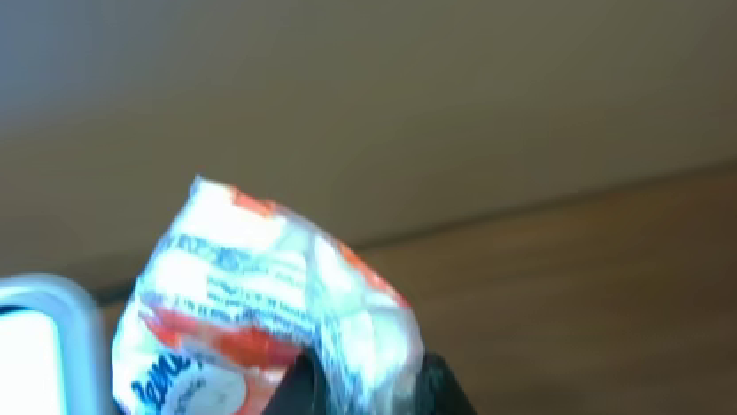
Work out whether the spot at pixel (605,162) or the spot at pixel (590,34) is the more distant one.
the spot at pixel (605,162)
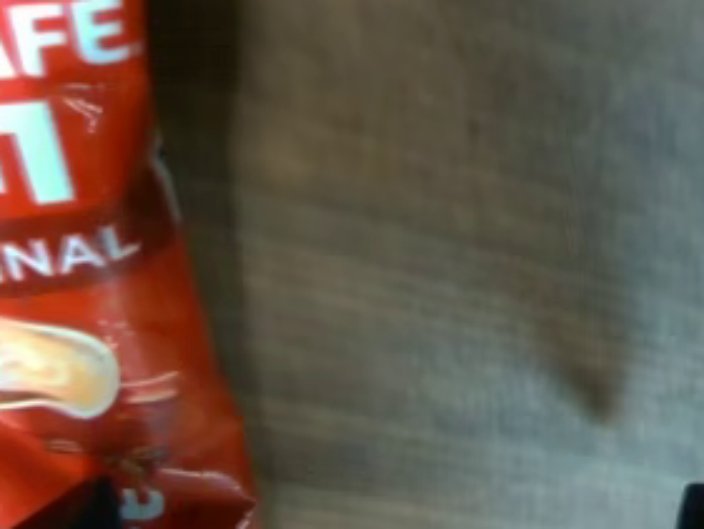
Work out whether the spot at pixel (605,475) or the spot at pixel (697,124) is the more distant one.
the spot at pixel (605,475)
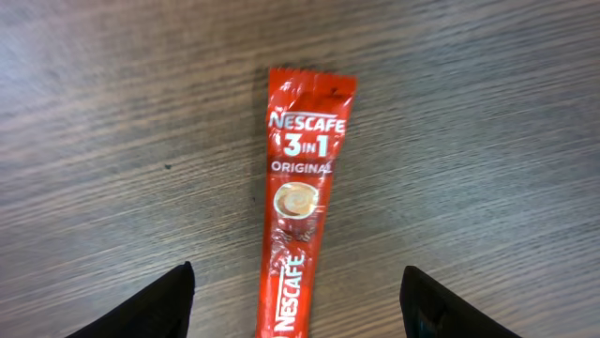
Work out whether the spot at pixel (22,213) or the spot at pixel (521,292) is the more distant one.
the spot at pixel (521,292)
